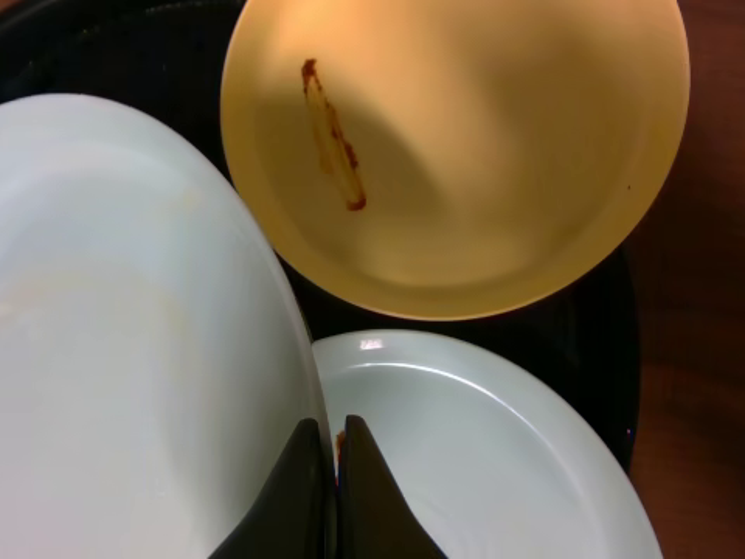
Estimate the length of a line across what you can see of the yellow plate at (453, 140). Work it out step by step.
True size ≈ 17.9 cm
Edges: (227, 160), (672, 160)
Size in the image = 672 − 227 = 445 px
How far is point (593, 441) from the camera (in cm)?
19.4
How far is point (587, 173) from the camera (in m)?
0.21
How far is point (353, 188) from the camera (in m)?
0.23
